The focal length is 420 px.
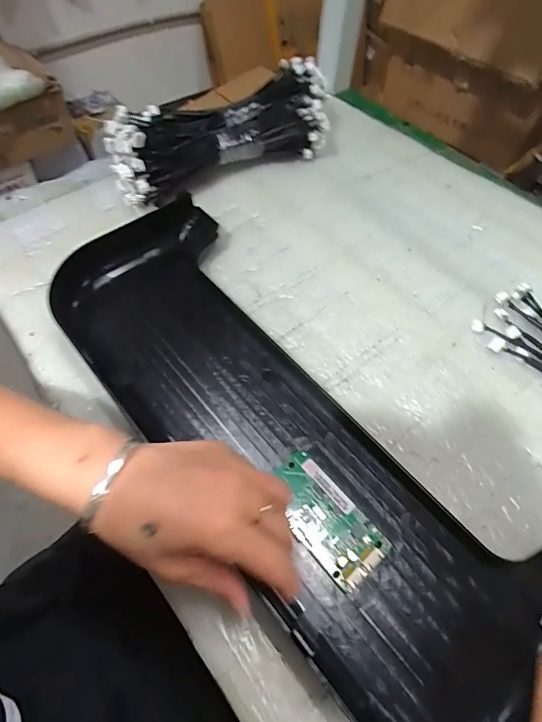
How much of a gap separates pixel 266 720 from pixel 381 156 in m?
0.588

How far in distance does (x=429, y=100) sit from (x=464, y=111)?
0.140 meters

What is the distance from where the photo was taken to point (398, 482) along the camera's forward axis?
32.7 centimetres

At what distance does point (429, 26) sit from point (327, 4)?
3.103 ft

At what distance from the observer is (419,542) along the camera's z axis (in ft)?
0.991

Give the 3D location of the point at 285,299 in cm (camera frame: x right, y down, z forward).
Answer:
(1.4, -6.3, 42.7)

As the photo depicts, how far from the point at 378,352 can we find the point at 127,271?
0.868 feet

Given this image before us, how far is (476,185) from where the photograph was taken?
536 millimetres

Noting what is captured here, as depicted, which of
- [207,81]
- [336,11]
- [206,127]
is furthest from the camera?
[207,81]

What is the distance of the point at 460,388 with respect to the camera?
375 millimetres

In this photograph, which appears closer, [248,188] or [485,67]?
[248,188]

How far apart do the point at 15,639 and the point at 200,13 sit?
217.6cm

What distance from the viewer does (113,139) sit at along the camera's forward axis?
461mm

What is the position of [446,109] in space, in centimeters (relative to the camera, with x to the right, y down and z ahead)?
(61.3, -88.1, 145.8)

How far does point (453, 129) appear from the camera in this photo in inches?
59.02

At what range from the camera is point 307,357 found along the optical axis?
1.264ft

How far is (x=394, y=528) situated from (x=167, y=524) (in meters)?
0.176

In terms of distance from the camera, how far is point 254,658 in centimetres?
26.7

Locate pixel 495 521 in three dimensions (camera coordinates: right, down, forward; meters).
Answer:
(0.171, 0.122, 0.317)

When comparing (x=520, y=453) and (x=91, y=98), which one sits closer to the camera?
(x=520, y=453)

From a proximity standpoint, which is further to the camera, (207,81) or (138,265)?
(207,81)

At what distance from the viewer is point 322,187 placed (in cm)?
52.2

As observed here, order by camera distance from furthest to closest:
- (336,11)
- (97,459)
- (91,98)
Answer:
(91,98)
(336,11)
(97,459)
